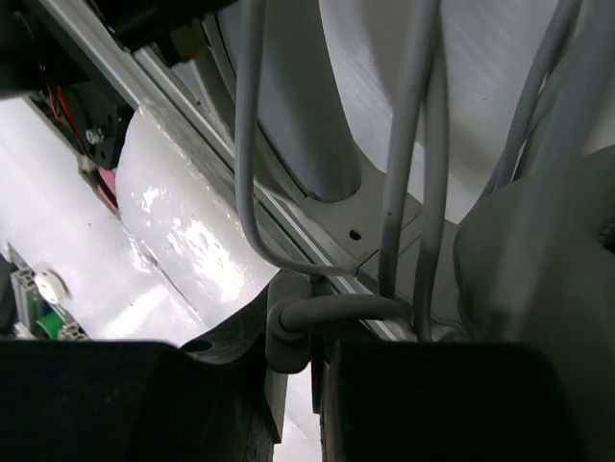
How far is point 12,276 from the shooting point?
61.3 cm

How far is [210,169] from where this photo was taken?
0.799ft

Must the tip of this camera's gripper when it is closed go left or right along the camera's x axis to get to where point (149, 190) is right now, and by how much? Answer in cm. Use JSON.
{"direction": "left", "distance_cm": 11.7}

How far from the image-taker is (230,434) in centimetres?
6.5

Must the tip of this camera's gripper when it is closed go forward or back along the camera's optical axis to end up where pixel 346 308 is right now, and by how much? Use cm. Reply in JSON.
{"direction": "back", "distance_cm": 5.6}

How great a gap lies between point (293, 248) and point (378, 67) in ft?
0.42

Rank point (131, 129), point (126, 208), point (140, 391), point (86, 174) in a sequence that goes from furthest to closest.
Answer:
point (86, 174) → point (126, 208) → point (131, 129) → point (140, 391)

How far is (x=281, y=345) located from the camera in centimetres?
8.9

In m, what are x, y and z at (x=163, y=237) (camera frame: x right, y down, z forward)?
(-0.122, 0.007, 0.302)

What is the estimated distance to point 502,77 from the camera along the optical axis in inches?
5.09

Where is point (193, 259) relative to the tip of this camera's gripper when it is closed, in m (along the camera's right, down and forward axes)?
(-0.089, 0.005, 0.143)

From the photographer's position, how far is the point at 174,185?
257mm

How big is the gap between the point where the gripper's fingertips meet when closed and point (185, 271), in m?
0.19

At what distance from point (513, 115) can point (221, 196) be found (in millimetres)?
170

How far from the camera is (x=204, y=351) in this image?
0.07 m

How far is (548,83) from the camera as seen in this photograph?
123 millimetres

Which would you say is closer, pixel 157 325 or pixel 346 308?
pixel 346 308

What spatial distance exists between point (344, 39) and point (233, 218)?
12.9 cm

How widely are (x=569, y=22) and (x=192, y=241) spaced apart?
9.74 inches

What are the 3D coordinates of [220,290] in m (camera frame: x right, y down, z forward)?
(-0.074, 0.048, 0.291)

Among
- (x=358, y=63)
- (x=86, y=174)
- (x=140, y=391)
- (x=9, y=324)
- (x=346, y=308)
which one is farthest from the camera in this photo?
(x=9, y=324)

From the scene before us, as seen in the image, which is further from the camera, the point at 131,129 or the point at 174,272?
the point at 174,272

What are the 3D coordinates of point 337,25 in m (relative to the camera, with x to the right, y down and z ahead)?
(0.009, -0.083, 0.153)

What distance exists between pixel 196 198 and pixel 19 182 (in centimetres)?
34.8

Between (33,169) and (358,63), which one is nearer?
(358,63)

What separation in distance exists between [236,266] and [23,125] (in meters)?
0.29

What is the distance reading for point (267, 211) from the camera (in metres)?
0.25
